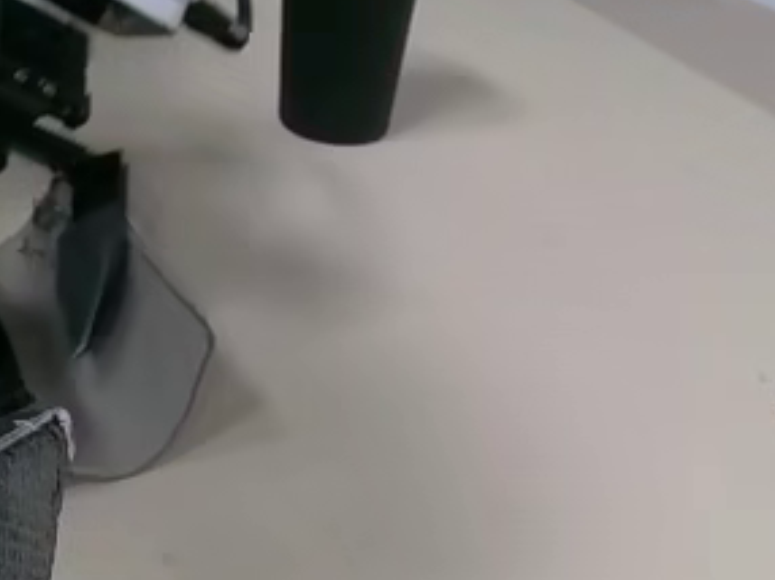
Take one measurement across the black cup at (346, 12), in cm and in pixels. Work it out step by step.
Real span: about 6.6 cm
Edge pixels: (285, 12), (413, 12)
Apparent span = 413 - 285 = 128 px
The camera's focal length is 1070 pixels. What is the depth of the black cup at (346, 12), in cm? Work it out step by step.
Distance from the camera = focal length * real span / apparent span = 1070 * 6.6 / 128 = 55.2 cm
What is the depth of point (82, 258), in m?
0.381
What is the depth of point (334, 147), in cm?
56.0
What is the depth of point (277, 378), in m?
0.380
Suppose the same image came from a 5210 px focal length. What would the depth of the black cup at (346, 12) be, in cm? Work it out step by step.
Distance from the camera = focal length * real span / apparent span = 5210 * 6.6 / 128 = 268.6 cm
